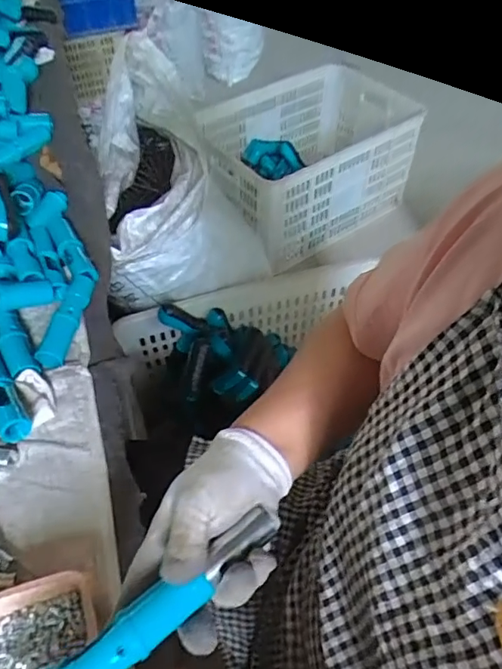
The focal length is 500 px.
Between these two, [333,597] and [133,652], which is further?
[333,597]

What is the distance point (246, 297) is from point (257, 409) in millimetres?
635

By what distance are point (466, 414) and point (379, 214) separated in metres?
1.45

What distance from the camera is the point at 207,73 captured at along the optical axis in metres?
2.23

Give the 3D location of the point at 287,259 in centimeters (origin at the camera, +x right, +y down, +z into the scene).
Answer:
(10.8, -22.2, 148.4)

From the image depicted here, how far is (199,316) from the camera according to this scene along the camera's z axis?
1009 millimetres

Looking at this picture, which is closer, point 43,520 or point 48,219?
point 43,520

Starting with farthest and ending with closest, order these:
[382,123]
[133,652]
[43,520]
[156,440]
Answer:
[382,123]
[156,440]
[43,520]
[133,652]

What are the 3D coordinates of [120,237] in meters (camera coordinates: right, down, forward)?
(-0.213, -0.159, 0.819)

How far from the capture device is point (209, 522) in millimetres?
341

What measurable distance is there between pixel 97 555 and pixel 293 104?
1.54 metres

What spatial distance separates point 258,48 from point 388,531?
2.16m

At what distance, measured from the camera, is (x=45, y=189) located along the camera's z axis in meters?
0.73

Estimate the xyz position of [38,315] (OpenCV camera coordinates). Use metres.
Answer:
(-0.261, -0.024, 0.619)

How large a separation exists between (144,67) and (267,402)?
3.007 ft

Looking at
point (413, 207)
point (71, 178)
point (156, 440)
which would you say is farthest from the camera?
point (413, 207)

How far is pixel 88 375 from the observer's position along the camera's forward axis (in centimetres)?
55.3

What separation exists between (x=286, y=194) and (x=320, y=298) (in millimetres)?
341

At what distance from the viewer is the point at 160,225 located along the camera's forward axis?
831 mm

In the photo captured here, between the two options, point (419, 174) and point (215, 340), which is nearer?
point (215, 340)

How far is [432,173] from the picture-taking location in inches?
67.20

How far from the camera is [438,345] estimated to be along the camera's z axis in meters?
0.29

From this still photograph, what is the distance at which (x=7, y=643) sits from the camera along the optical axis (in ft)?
1.25
